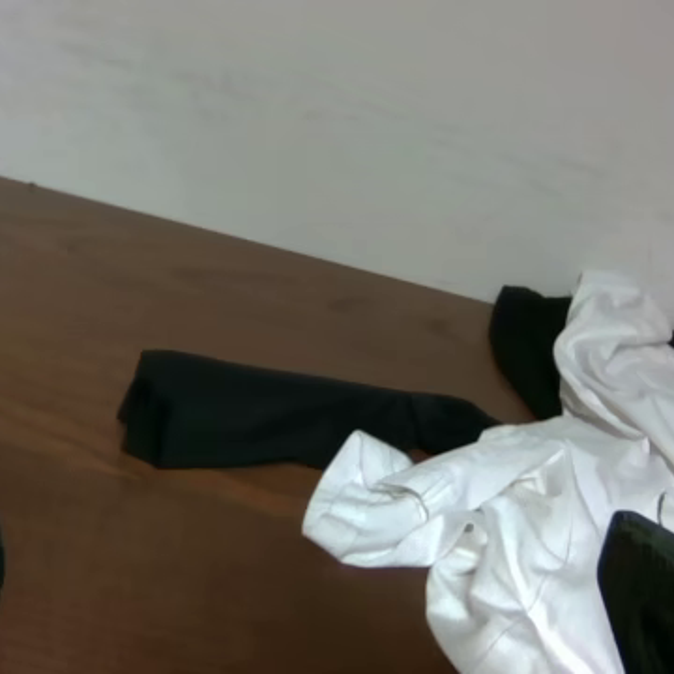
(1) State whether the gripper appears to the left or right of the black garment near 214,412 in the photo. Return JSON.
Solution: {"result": "right"}
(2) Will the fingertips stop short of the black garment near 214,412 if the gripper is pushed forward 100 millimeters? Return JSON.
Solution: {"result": true}
